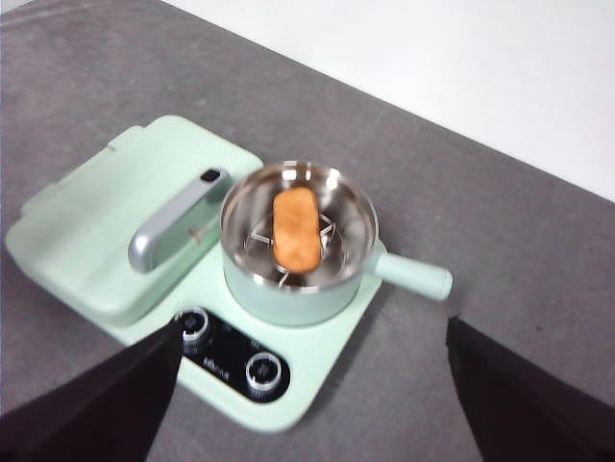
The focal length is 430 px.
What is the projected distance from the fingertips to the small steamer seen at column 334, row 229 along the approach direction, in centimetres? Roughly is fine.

The small steamer seen at column 334, row 229 lies ahead of the gripper tips, along the gripper axis, by 34 cm.

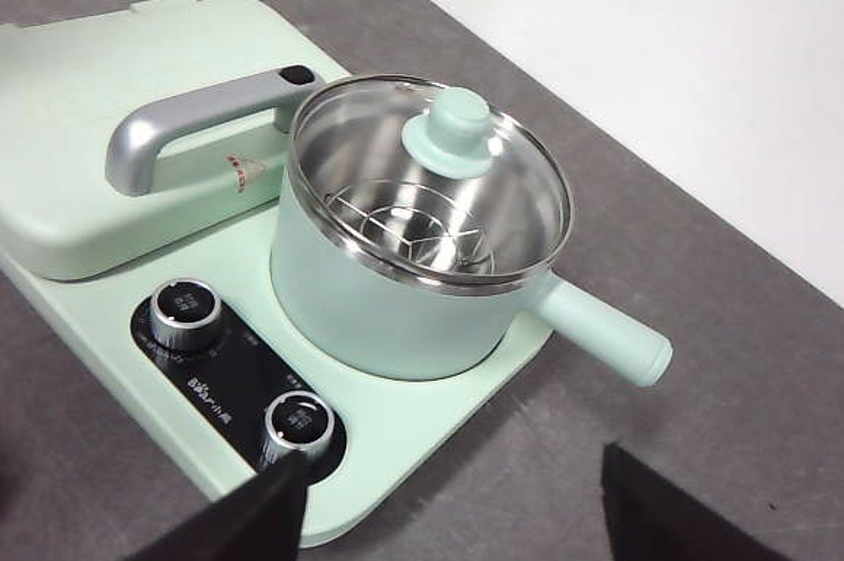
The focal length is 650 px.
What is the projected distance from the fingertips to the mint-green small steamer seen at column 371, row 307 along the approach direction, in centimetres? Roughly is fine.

The mint-green small steamer seen at column 371, row 307 lies ahead of the gripper tips, along the gripper axis, by 20 cm.

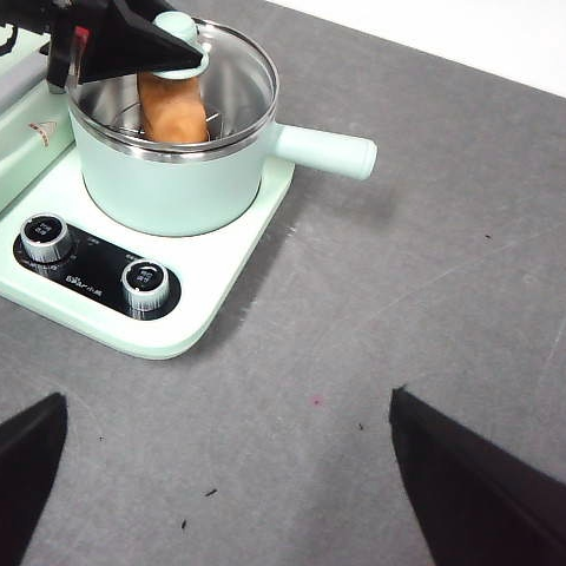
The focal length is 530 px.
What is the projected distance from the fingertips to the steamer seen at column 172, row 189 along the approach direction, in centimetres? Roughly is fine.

The steamer seen at column 172, row 189 lies ahead of the gripper tips, along the gripper axis, by 27 cm.

